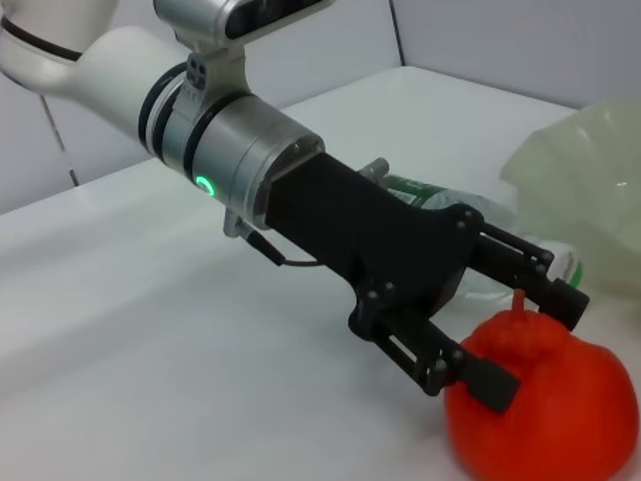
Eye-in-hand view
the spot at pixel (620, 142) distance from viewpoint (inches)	23.7
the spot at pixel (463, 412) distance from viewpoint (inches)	15.3
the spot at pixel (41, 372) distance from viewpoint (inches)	22.9
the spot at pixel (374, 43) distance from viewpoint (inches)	39.6
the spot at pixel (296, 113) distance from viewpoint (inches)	37.5
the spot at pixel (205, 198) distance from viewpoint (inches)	31.1
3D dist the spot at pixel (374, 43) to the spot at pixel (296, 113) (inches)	5.5
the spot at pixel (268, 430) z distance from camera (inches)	18.4
